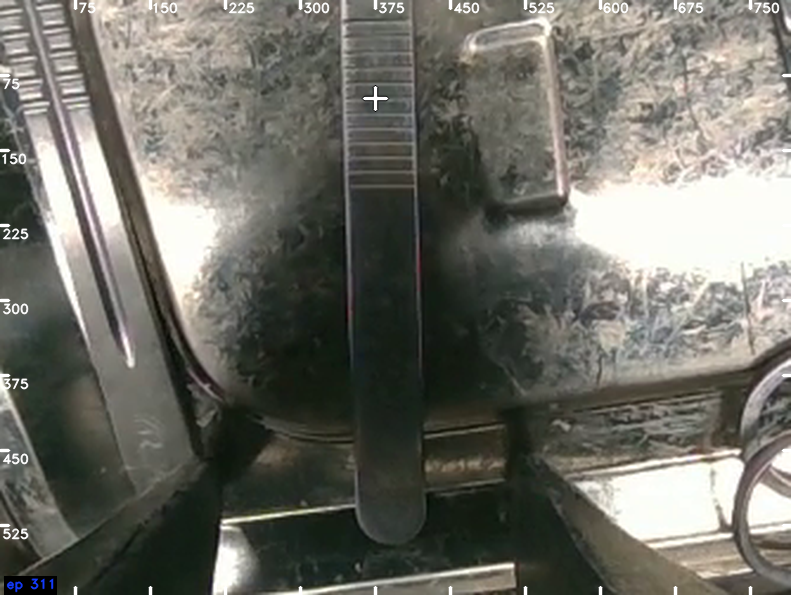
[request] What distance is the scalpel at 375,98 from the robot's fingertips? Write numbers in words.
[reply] two inches
